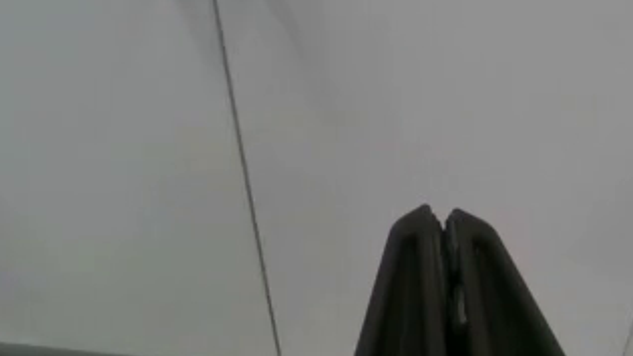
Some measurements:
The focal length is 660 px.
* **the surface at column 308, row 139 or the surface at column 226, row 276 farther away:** the surface at column 226, row 276
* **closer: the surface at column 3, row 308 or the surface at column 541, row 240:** the surface at column 541, row 240
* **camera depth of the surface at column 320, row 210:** 64.0 cm
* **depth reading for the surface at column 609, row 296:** 63.2 cm
